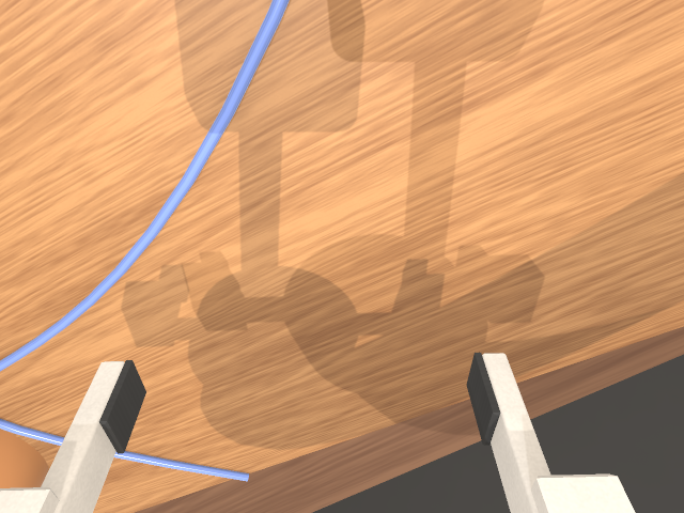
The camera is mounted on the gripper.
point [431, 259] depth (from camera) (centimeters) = 20.5
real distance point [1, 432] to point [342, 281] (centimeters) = 22.1
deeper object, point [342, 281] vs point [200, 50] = point [342, 281]
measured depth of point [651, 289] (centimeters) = 21.9
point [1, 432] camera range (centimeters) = 26.7
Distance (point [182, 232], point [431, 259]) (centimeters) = 10.6
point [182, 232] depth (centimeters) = 19.3
